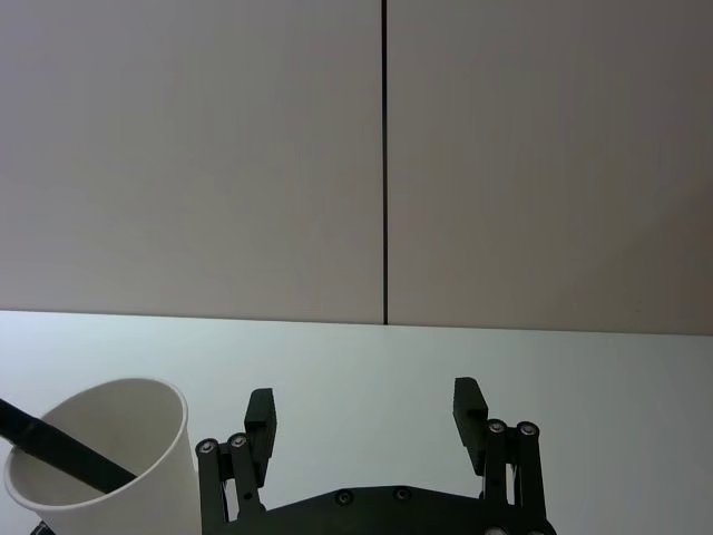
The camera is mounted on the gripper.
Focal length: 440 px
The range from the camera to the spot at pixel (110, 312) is 21.2 inches.
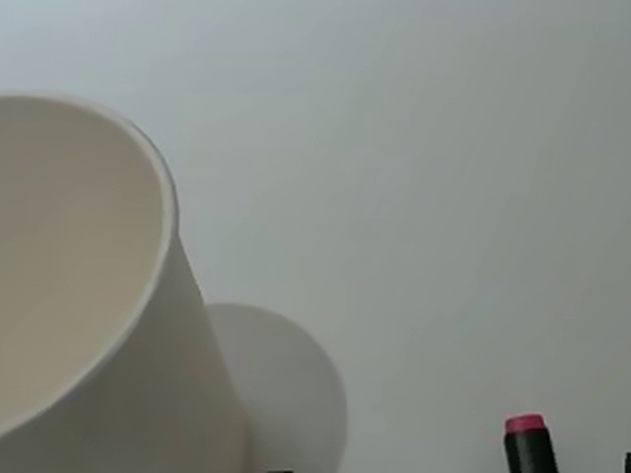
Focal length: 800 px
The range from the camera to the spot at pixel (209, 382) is 8.1 inches.
